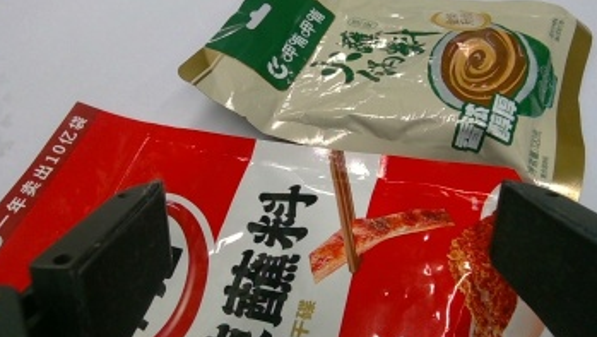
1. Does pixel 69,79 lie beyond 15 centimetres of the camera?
Yes.
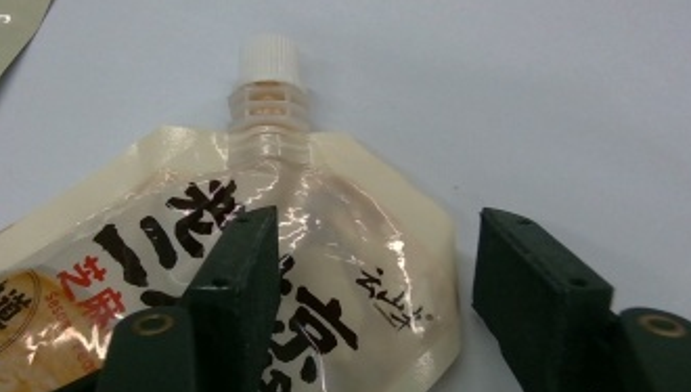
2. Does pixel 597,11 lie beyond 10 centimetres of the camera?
Yes.
